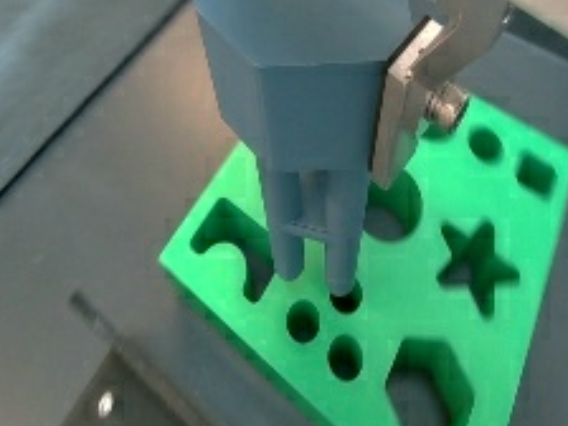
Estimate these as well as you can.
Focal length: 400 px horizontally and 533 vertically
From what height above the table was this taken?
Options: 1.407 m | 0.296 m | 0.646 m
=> 0.296 m
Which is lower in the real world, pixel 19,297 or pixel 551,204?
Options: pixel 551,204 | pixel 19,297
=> pixel 19,297
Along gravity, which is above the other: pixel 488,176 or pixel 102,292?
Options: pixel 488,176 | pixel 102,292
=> pixel 488,176
